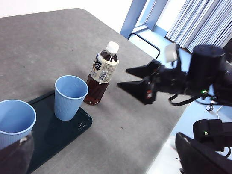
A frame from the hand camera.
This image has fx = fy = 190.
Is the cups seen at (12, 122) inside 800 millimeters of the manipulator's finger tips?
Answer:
yes
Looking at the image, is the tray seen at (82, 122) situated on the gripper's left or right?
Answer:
Left for the tray seen at (82, 122).
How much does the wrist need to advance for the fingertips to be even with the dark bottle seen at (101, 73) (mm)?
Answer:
421 millimeters in the pointing direction.
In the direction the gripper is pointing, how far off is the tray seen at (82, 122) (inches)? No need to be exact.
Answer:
15 inches ahead.
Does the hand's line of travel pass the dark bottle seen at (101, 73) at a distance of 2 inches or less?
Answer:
no
